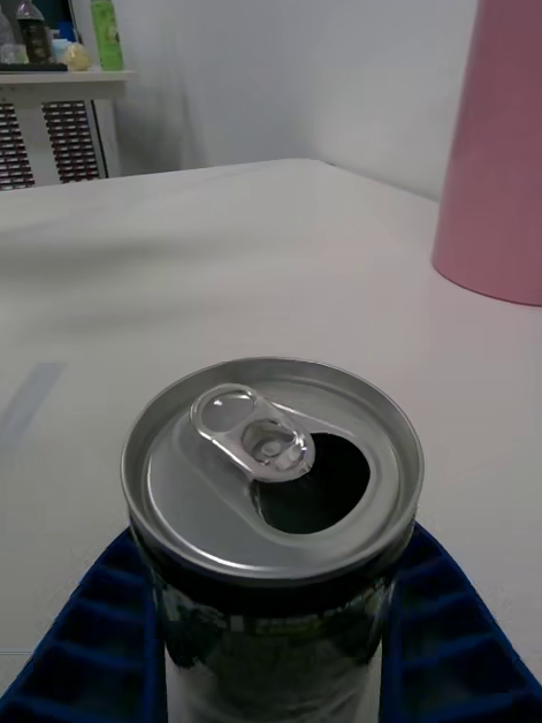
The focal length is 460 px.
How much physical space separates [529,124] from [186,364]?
267 mm

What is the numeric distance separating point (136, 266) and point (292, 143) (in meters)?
0.570

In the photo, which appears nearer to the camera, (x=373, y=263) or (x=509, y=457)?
(x=509, y=457)

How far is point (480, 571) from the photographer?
0.544 ft

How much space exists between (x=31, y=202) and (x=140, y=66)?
1.171 metres

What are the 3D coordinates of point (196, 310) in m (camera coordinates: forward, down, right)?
(0.337, -0.038, -0.056)

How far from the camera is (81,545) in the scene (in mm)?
175

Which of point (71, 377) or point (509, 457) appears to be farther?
point (71, 377)

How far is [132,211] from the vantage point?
551mm

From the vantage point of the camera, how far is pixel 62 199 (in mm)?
597

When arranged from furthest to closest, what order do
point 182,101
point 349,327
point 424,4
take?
point 182,101
point 424,4
point 349,327

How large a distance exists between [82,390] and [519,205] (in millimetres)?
312

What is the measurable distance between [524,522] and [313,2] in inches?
31.07

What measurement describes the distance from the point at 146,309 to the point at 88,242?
0.175 m

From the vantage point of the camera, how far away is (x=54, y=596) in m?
0.158

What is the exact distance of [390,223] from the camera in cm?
50.9

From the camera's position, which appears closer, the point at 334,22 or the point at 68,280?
the point at 68,280

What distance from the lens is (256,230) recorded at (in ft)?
1.600

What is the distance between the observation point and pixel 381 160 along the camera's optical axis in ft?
2.170

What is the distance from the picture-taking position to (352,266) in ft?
1.336

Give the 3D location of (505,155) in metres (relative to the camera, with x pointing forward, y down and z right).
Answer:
(0.308, -0.140, 0.160)

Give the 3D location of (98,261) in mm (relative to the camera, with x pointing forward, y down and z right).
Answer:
(416, -92, -159)

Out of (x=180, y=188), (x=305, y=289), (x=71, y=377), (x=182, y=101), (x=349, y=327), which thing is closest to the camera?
(x=71, y=377)
